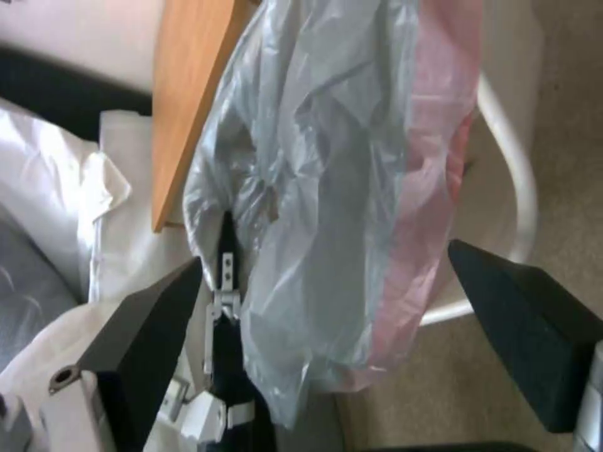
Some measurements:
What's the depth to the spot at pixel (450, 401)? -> That's 53.1 centimetres.
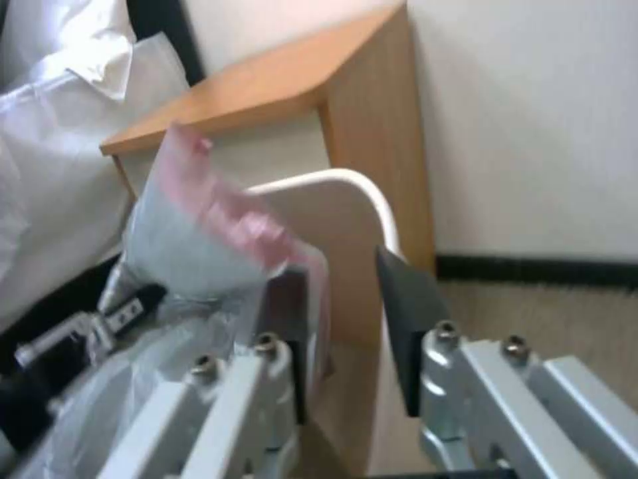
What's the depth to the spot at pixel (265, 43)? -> That's 66.4 centimetres.
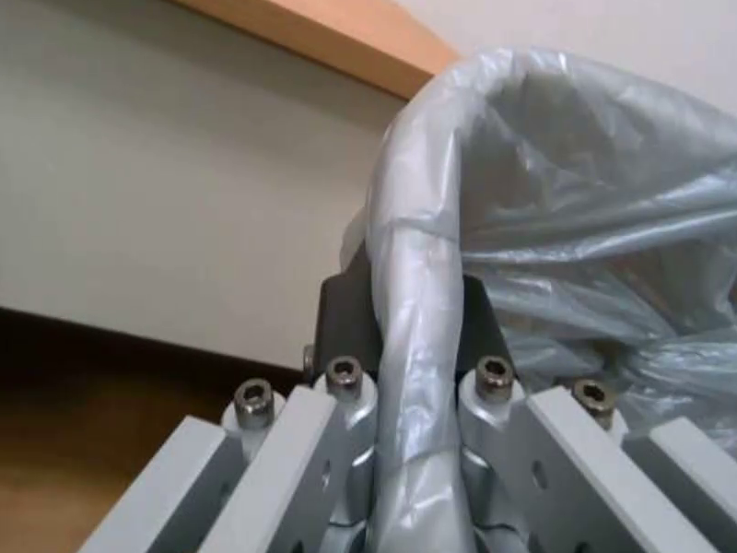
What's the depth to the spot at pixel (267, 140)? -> That's 21.4 centimetres.
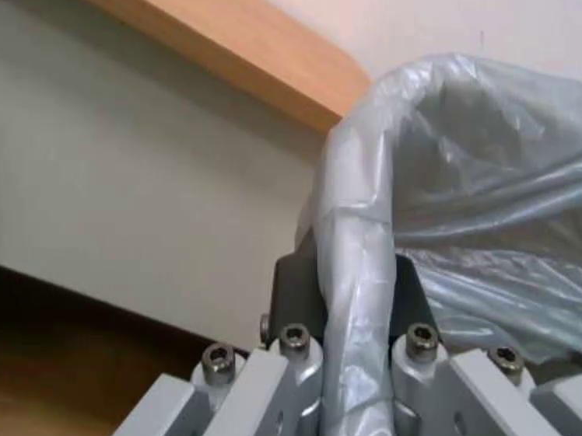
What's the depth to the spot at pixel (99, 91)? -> That's 20.5 centimetres.
